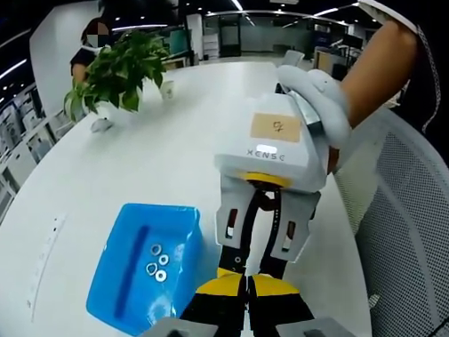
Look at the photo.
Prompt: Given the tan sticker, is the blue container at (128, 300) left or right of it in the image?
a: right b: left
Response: b

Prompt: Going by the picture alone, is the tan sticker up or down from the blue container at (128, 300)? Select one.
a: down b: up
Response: b

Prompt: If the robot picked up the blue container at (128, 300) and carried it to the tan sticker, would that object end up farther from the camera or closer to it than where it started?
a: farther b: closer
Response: b

